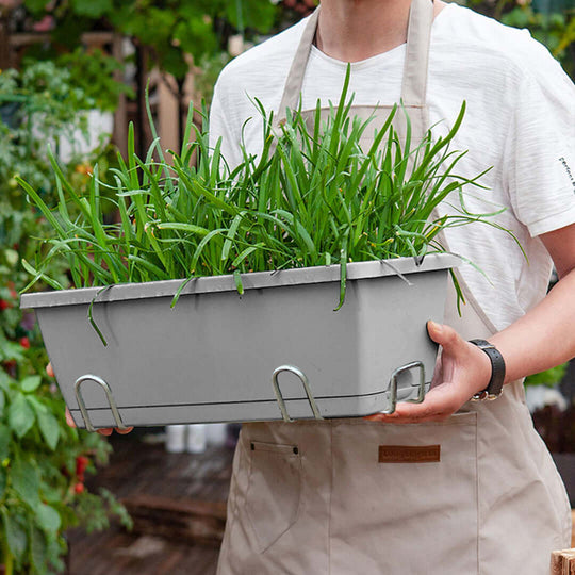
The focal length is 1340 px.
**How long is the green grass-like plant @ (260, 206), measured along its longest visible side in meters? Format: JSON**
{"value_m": 0.49}

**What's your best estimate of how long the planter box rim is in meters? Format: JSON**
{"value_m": 0.45}

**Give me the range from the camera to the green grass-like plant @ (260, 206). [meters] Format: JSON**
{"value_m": 1.38}

